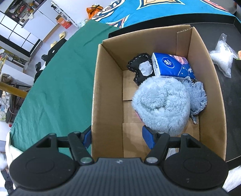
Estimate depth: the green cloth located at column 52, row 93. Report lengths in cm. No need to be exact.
37
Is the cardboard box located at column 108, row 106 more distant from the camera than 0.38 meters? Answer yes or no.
no
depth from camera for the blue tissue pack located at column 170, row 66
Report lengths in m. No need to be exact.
0.16
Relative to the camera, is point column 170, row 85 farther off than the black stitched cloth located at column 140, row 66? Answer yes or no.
no
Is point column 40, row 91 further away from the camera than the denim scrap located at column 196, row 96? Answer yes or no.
yes
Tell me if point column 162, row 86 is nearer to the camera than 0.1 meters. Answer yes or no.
no
